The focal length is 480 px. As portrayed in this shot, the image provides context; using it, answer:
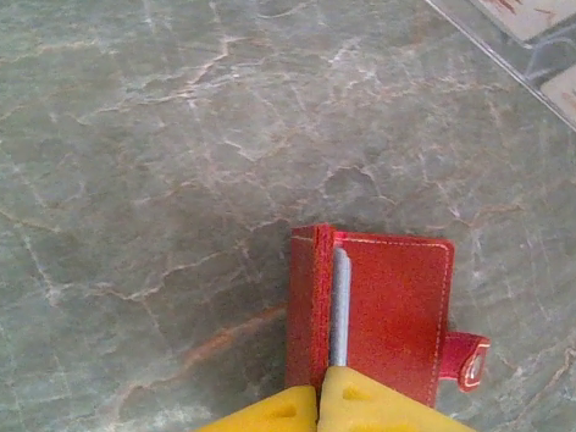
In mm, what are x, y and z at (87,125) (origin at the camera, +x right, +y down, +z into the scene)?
(-63, -29, 154)

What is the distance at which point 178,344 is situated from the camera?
0.561ft

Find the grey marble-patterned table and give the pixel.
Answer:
(111, 110)

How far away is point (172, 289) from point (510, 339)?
163mm

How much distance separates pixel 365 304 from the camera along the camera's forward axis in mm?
185

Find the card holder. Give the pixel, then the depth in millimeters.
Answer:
(389, 299), 190 millimeters

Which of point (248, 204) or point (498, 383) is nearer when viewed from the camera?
point (248, 204)

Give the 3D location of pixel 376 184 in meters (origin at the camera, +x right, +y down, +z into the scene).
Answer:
(0.036, -0.012, 0.192)

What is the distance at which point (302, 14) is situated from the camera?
175mm

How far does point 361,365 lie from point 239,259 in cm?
6.4

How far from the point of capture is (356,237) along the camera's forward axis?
18.2 cm

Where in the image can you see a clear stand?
(483, 31)

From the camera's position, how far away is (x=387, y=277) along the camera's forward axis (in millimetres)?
189

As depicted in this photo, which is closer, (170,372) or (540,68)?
(170,372)

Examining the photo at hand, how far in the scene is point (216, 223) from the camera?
0.171m

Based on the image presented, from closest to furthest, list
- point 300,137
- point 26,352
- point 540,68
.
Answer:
1. point 26,352
2. point 300,137
3. point 540,68

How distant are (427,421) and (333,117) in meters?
0.132

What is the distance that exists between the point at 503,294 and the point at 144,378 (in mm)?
162

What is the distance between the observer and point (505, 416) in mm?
231

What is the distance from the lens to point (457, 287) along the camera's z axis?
0.212m
